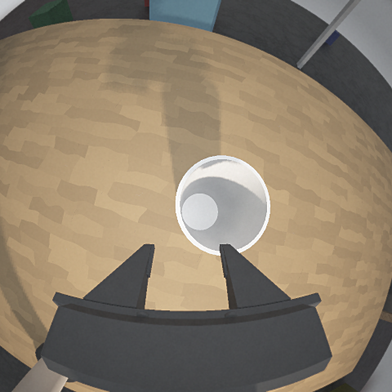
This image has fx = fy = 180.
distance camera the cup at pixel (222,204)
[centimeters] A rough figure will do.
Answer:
That's 23 cm.
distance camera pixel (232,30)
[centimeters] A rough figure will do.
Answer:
That's 112 cm.
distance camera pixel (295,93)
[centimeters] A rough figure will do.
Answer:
That's 31 cm.
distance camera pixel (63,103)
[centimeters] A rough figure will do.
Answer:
That's 23 cm.
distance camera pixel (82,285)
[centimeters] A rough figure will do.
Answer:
That's 20 cm.
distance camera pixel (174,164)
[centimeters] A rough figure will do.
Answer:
That's 24 cm.
